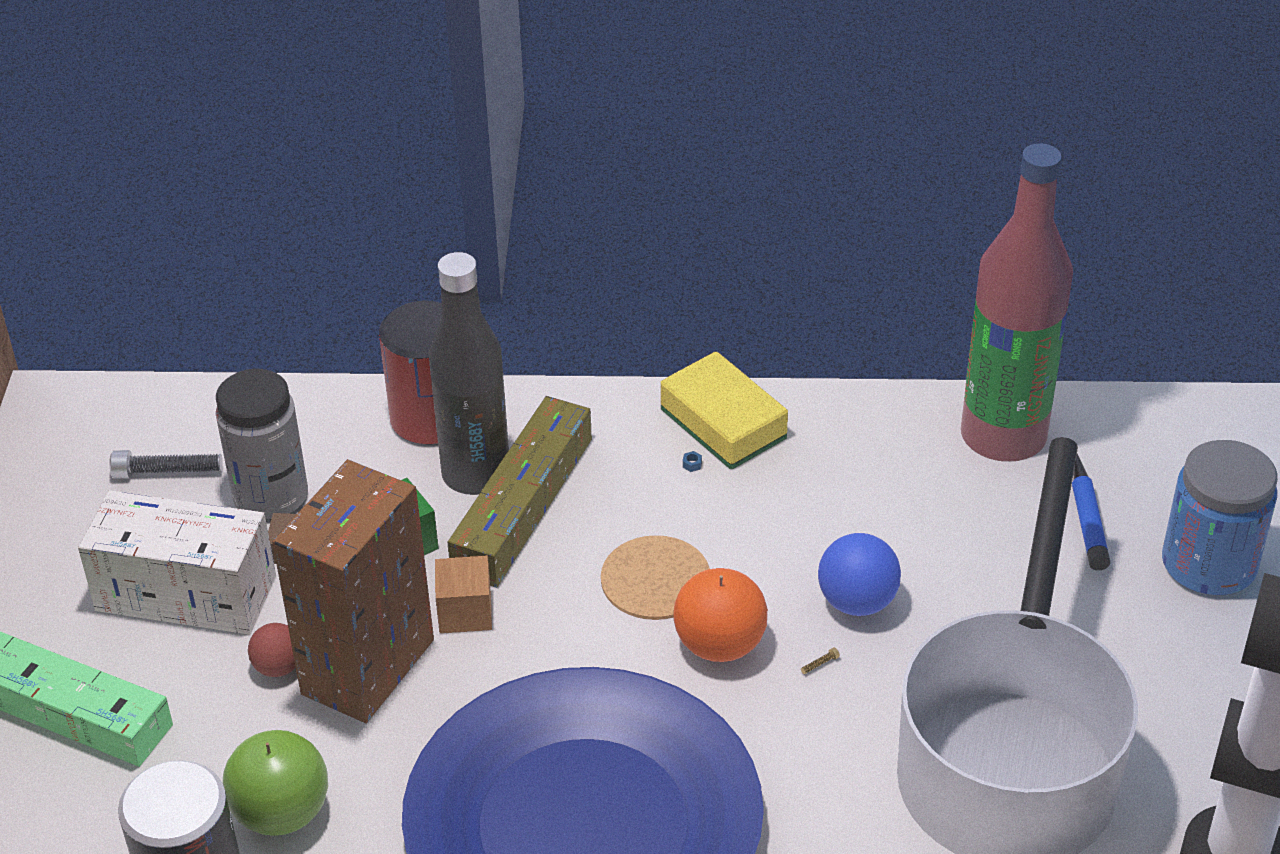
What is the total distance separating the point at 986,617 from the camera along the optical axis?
1.675m

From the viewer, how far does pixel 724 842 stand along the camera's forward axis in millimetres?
1624

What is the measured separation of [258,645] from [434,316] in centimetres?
33.9

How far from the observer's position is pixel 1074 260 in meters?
3.451

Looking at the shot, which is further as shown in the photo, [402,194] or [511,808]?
[402,194]

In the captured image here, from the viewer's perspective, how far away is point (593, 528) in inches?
73.82

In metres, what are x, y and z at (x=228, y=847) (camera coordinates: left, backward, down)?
(0.289, -1.562, 0.296)

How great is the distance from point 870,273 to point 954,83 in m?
0.536

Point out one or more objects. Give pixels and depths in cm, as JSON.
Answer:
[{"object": "box", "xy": [355, 589], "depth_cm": 163.3}, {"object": "ball", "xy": [271, 650], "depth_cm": 173.3}]

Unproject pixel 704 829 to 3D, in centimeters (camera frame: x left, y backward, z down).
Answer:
(-4.8, -164.0, 29.7)

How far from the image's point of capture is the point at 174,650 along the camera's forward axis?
5.852ft

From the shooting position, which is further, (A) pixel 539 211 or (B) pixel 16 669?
(A) pixel 539 211

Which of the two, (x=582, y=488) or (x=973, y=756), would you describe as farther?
(x=582, y=488)

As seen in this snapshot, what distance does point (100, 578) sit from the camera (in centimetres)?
178.4

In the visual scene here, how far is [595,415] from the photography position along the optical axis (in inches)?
77.78

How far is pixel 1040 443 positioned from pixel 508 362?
1.479m

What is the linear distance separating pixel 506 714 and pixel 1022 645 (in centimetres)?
39.9

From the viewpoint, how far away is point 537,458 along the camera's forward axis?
6.170 feet
